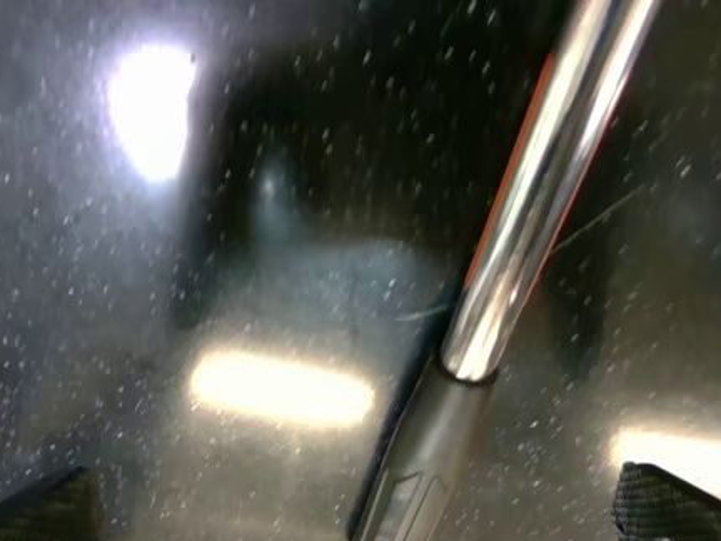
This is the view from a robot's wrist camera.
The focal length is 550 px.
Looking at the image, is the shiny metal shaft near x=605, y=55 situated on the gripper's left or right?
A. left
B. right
B

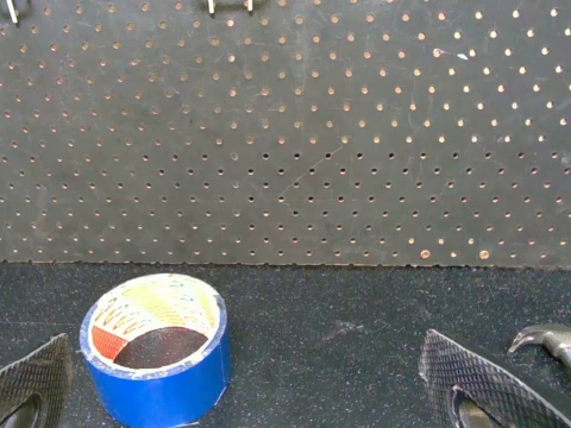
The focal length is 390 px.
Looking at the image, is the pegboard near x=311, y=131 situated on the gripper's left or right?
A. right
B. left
A

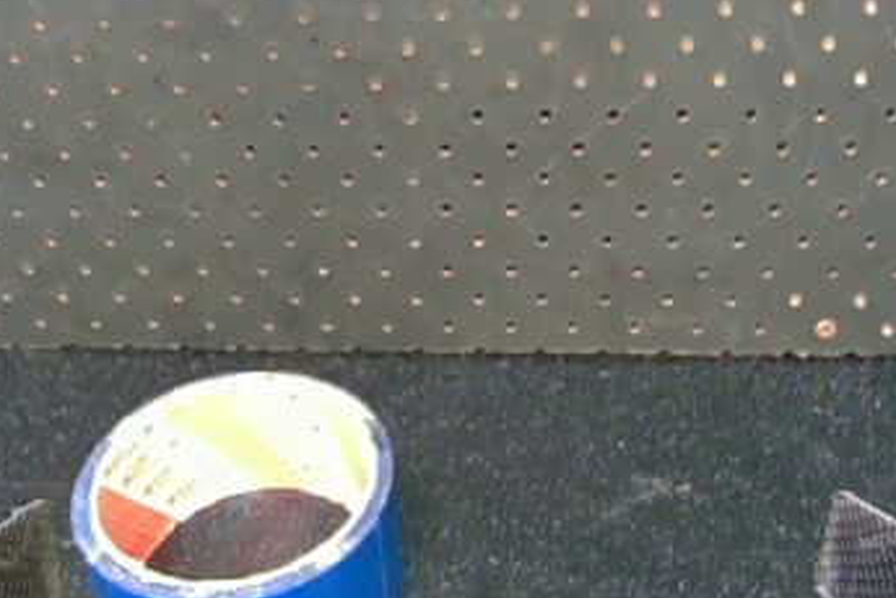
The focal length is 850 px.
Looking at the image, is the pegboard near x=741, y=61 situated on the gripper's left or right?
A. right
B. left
A

